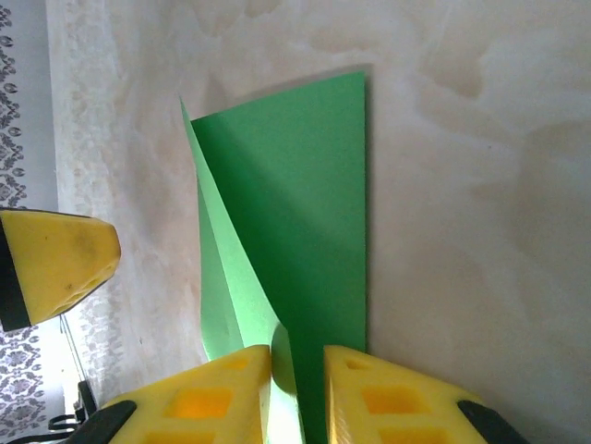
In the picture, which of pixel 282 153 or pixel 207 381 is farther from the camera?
pixel 282 153

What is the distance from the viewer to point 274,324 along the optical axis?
0.352 feet

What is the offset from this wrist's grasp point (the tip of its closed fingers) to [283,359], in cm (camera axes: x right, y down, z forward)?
(-0.4, 0.2, 0.8)

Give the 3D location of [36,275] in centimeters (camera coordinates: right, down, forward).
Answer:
(-12.5, 2.4, 17.4)

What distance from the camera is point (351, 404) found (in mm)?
63

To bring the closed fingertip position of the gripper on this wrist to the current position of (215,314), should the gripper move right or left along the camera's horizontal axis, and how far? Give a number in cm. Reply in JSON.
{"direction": "left", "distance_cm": 3.5}

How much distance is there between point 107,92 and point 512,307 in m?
0.29

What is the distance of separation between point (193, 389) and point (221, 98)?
0.348ft

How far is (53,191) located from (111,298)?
1.163 feet

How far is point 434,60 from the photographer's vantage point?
72 mm

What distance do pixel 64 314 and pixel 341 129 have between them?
66.4cm

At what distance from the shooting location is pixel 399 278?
0.08 meters

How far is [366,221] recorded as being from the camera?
90 mm

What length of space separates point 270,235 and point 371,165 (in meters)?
0.04

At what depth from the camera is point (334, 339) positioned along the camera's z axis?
9.7 centimetres

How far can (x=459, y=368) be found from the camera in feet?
0.24

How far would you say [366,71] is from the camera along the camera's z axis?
8.5 centimetres

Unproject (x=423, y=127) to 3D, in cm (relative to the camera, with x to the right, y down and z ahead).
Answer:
(2.7, -2.1, 7.5)

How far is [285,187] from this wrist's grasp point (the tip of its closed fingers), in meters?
0.05

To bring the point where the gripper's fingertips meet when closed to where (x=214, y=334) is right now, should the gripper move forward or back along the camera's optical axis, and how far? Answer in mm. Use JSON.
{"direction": "forward", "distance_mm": 67}

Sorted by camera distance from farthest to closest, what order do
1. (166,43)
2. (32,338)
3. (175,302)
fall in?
(32,338) > (175,302) > (166,43)

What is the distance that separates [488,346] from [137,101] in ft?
0.72

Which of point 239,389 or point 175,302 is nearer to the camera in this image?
point 239,389

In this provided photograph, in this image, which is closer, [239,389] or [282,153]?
[239,389]

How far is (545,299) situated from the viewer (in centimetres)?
6.1

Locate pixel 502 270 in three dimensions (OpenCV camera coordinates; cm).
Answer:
(3.8, 0.8, 6.6)

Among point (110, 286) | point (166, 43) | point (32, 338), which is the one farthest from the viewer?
point (32, 338)
